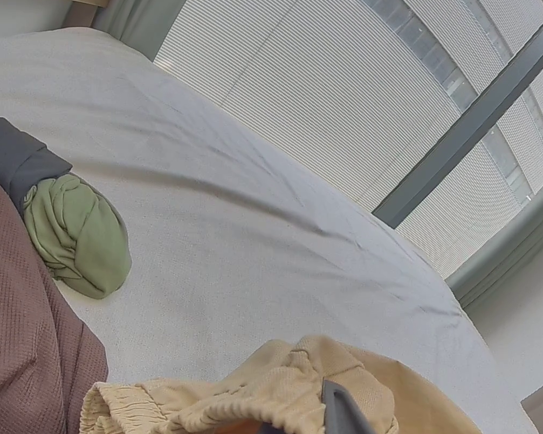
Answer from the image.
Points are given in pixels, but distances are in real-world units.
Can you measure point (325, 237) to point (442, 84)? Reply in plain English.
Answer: Around 111.7 centimeters.
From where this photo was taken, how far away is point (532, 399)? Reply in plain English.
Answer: About 99.3 centimeters.
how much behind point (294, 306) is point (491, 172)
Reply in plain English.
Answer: Point (491, 172) is 90.6 centimeters farther back.
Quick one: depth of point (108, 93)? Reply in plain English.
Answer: It's roughly 54.6 centimeters from the lens.
